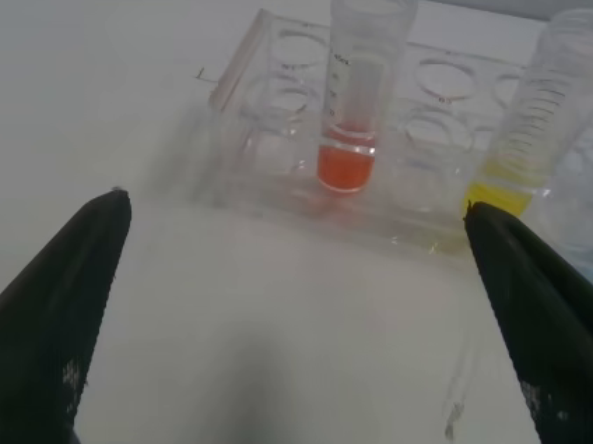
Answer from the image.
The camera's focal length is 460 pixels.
Prompt: From this vantage point, how far off is the spot at pixel (460, 173) in m? Roughly is fine.
Response: 0.23 m.

Prompt: is the spot at pixel (109, 263) behind the red-pigment test tube @ (354, 108) depth-wise
(Y/N)
Response: N.

Prompt: Say which is nearer to the lens: the spot at pixel (297, 372) or the spot at pixel (423, 11).
Response: The spot at pixel (297, 372).

Prompt: Checking: how far is the spot at pixel (255, 257) from my camera right now in m? Roughly is fine.
Response: 0.24 m.

